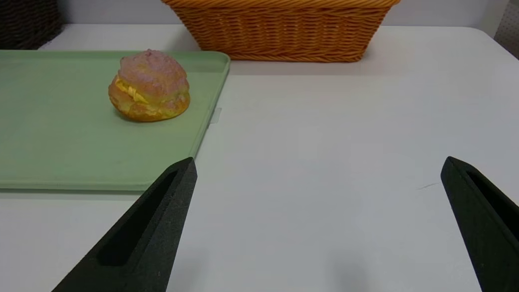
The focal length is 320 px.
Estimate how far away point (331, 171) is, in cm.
28.2
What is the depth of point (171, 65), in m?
0.33
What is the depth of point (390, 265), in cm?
21.2
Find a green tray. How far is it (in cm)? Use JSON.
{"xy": [54, 141], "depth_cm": 31.2}
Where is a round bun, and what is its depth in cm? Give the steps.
Pixel: (149, 93)
Opposite edges: (108, 94), (186, 78)
Apparent size = sqrt((186 - 108)**2 + (94 - 78)**2) = 80 px
True size ~ 7.9 cm
Depth = focal length * true size / apparent size = 320 * 7.9 / 80 = 31.6 cm
